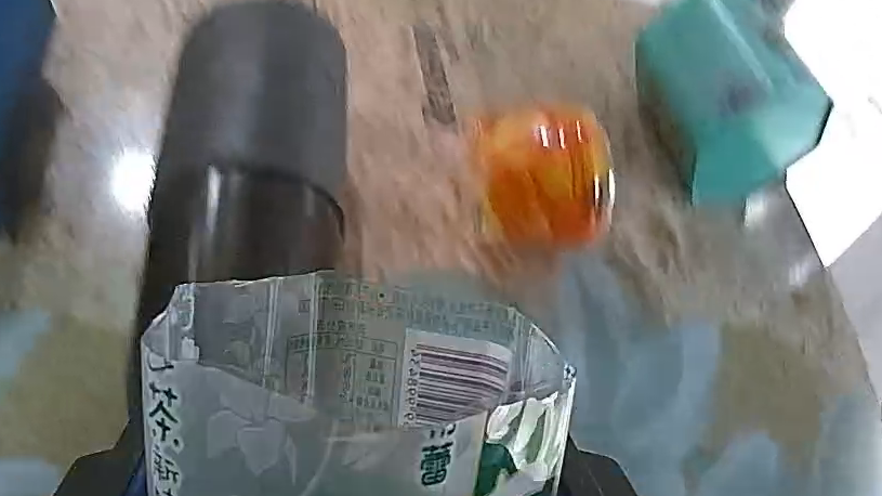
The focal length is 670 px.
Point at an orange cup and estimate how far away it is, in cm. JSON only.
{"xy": [543, 178], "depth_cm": 26.7}
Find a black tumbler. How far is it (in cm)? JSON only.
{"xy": [251, 145], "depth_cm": 22.3}
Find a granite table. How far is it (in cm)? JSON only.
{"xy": [727, 286], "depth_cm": 32.5}
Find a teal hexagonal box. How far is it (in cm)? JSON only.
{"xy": [733, 96], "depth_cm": 29.9}
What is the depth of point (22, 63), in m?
0.261
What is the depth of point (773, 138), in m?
0.315
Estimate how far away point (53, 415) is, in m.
0.225
